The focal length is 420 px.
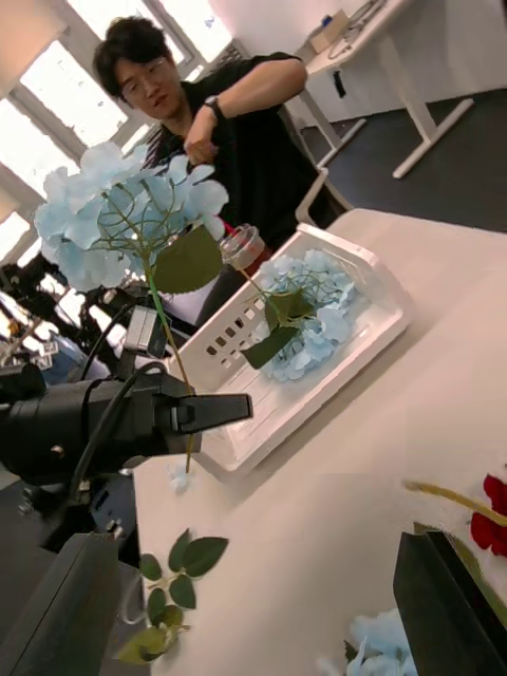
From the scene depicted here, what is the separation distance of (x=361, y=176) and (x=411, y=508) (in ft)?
8.51

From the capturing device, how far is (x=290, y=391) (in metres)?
0.66

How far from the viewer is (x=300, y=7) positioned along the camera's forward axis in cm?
276.6

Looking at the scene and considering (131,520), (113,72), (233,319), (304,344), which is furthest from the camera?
(131,520)

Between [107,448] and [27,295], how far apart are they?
2.871 ft

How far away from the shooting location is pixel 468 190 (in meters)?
1.84

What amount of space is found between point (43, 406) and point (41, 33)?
14.644 feet

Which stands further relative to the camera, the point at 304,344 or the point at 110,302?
the point at 110,302

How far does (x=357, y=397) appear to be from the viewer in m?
0.56

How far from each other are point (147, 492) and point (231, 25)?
162.34 inches

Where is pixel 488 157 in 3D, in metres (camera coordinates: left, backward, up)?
(-1.097, -1.874, 0.829)

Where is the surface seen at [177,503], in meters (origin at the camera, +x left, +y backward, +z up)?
(0.117, -0.689, -0.273)

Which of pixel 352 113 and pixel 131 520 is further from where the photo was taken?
pixel 352 113

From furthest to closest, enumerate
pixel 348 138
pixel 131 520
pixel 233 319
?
pixel 348 138
pixel 131 520
pixel 233 319

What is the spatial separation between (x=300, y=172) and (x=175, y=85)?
16.04 inches

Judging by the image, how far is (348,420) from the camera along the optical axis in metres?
0.55

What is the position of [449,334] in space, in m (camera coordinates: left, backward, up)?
(-0.256, -0.527, 0.007)

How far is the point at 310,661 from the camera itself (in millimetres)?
395

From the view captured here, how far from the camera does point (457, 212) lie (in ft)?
5.90

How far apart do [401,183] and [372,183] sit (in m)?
0.27

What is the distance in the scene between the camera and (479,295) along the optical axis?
53.2cm

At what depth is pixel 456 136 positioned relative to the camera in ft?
7.12

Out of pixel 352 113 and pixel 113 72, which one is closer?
pixel 113 72
